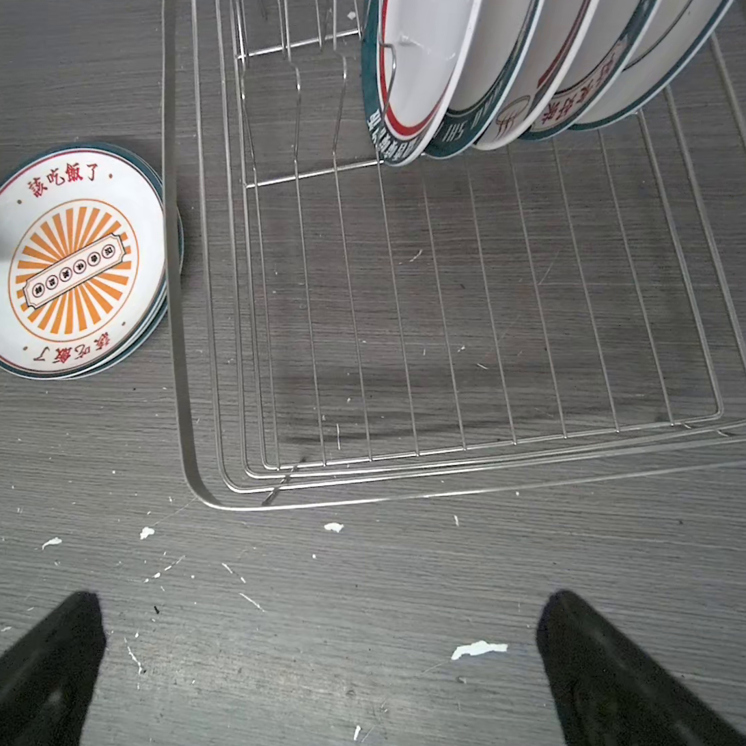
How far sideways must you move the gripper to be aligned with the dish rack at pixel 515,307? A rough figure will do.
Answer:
0.14 m to the right
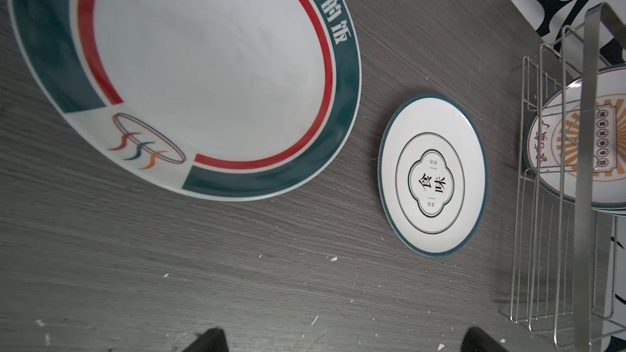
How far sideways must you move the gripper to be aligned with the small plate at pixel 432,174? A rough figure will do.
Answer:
0.12 m to the right
